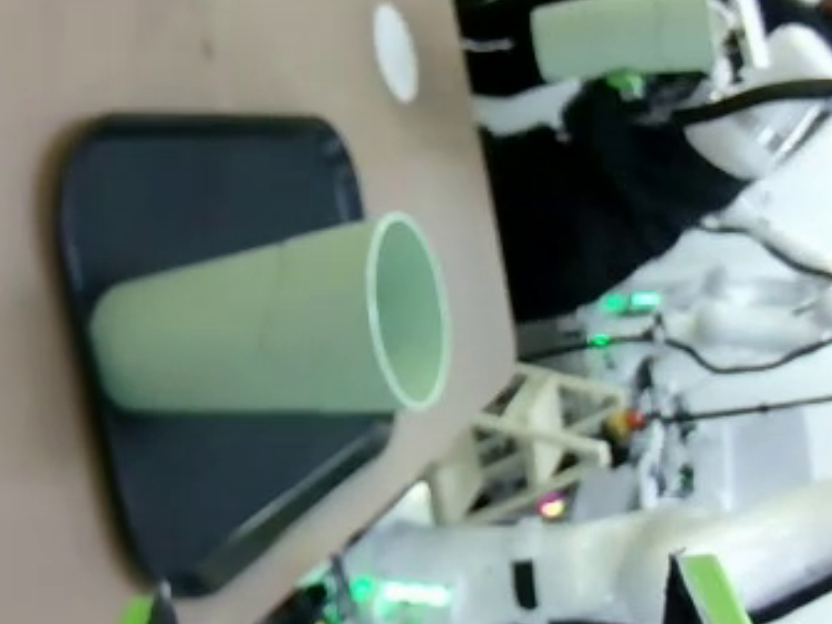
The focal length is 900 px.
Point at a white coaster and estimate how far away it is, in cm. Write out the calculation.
Position in the image: (390, 33)
Endpoints: (384, 6), (408, 102)
Span in the image = √((408 − 384)² + (102 − 6)²) = 99 px
True span ≈ 9.9 cm
Depth = focal length × true span ÷ span in the image = 900 × 9.9 ÷ 99 = 90.0 cm
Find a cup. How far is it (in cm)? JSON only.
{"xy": [330, 318], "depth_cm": 36.3}
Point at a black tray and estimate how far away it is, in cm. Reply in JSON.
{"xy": [159, 194], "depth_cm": 50.4}
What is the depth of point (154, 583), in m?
0.45
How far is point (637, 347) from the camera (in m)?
2.44
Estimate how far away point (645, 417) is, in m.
2.60
